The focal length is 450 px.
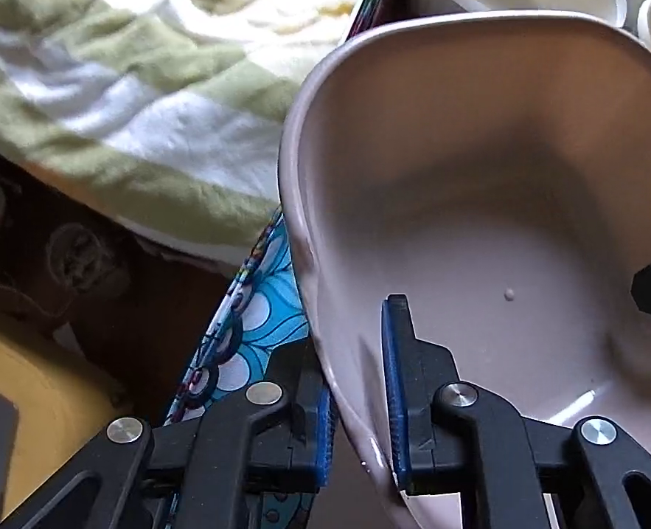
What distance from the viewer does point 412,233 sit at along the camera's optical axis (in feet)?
0.495

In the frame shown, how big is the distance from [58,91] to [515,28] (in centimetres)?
39.0

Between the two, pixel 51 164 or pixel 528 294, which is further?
pixel 51 164

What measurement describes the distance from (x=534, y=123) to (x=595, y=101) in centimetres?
2.5

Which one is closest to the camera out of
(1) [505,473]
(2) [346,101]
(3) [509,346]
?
(1) [505,473]

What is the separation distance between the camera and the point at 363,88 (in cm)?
11.2

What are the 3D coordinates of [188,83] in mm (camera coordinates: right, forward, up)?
(-126, 370, 157)

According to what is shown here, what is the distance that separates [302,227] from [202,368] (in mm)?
76

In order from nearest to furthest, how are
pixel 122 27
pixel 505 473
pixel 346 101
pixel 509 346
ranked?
1. pixel 505 473
2. pixel 346 101
3. pixel 509 346
4. pixel 122 27

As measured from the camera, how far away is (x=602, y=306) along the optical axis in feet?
0.506

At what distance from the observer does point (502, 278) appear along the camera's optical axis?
0.155 metres

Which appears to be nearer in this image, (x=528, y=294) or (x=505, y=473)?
(x=505, y=473)

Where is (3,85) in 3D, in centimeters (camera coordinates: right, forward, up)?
(-31.5, 32.9, 15.4)

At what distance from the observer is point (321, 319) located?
0.096 metres

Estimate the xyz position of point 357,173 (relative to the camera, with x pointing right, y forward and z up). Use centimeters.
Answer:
(0.9, 13.0, 2.6)

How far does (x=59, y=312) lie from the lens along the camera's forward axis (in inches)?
31.48

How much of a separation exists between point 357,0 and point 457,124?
1.172ft

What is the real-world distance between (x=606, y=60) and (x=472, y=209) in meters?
0.073

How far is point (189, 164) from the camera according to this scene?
1.237ft

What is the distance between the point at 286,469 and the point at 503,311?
10.8 centimetres

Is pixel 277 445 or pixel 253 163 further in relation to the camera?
pixel 253 163

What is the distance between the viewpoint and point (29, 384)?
0.450m

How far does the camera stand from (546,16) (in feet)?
0.366
